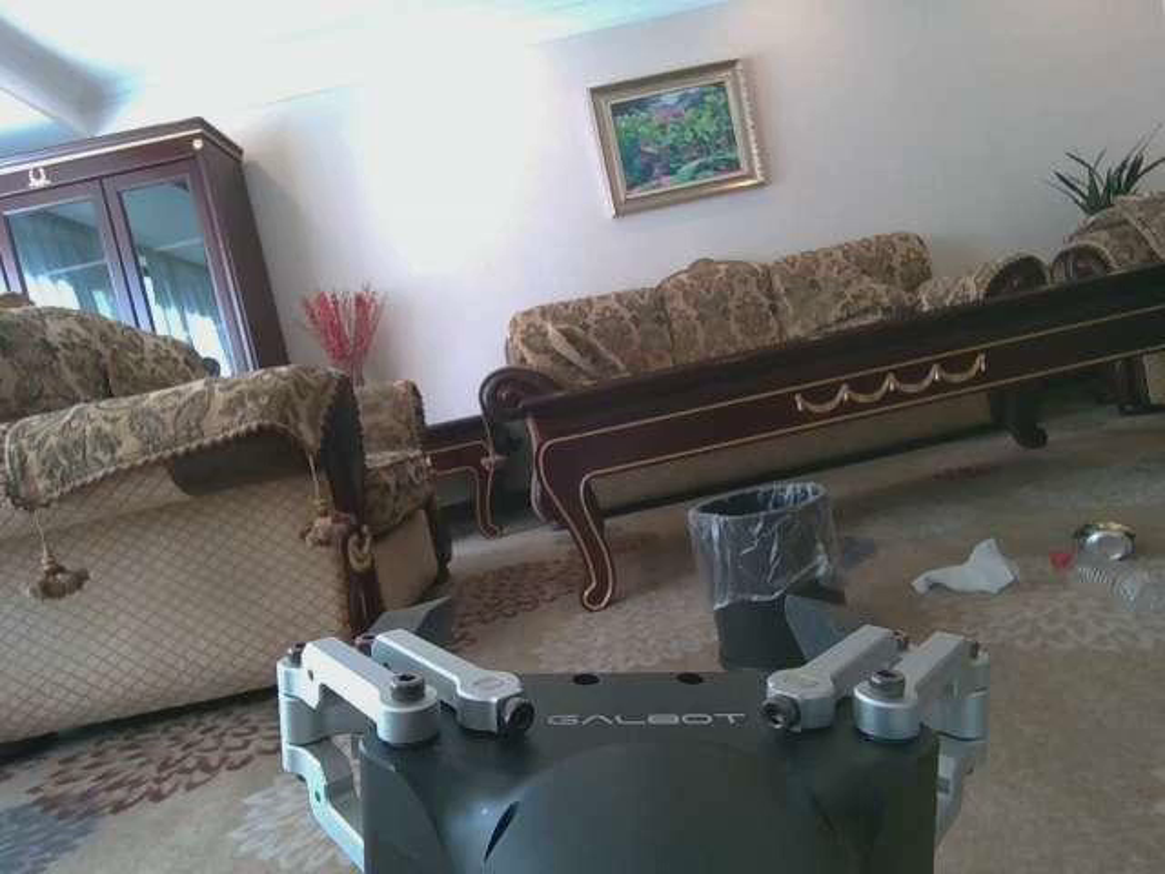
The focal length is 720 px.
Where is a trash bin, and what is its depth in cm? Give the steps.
Pixel: (761, 541)
Edge pixels: (710, 591), (836, 563)
Apparent size = √((836 - 710)² + (591 - 563)²) = 129 px
Real size ≈ 19.5 cm
Distance from the camera = focal length × real size / apparent size = 720 × 19.5 / 129 = 108.8 cm
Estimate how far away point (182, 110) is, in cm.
358.9
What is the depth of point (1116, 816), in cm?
66.1
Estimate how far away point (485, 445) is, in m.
2.902
